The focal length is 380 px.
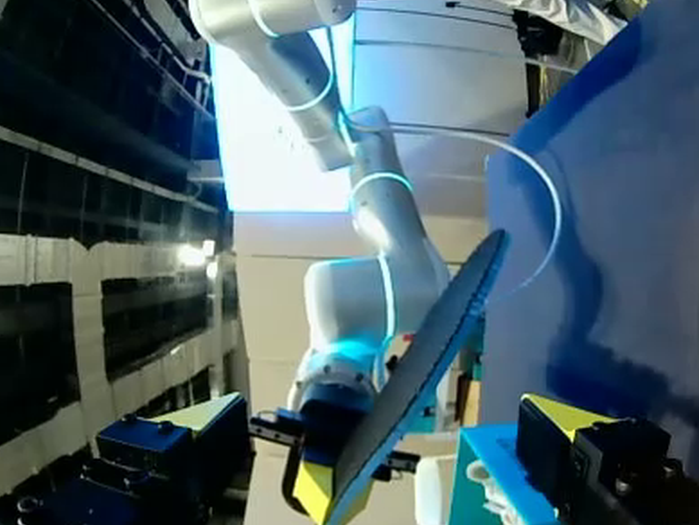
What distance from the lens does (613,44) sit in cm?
37.8

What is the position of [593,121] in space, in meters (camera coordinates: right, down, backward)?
(0.369, -0.217, -0.463)

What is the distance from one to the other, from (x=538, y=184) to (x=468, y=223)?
1.614 metres

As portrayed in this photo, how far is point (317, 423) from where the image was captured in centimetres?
27.6

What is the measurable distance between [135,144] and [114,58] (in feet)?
4.060

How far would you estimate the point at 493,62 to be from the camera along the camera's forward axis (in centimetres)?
202.5

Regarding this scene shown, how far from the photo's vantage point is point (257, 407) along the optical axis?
2.648 metres

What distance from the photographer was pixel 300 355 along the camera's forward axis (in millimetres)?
2504

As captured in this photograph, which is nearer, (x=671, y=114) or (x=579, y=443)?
(x=579, y=443)

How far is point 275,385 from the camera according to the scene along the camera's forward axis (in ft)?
8.502

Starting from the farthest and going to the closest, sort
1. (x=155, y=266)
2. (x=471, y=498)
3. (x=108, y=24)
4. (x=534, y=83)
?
(x=155, y=266)
(x=108, y=24)
(x=534, y=83)
(x=471, y=498)

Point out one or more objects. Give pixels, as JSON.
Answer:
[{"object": "hanging insole", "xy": [414, 391]}]

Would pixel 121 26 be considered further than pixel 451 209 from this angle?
Yes

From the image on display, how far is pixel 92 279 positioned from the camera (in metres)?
3.852

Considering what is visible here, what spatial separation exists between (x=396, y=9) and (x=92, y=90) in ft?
11.991

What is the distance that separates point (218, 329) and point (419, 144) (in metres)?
5.619

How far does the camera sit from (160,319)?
17.128 ft

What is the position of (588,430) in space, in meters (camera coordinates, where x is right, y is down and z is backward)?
(0.054, 0.039, -0.068)
